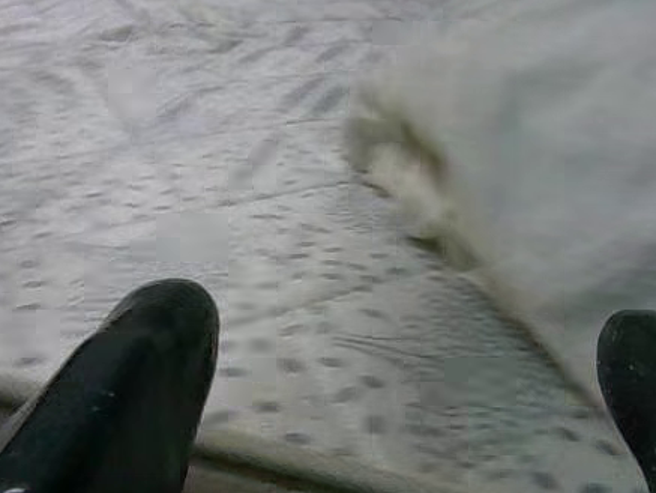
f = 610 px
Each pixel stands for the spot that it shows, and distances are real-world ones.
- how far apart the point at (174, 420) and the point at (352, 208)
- 10.9 inches
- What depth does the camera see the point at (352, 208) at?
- 13.9 inches
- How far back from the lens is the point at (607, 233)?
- 8.3 inches
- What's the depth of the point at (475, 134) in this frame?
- 10.3 inches
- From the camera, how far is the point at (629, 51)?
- 9.0 inches
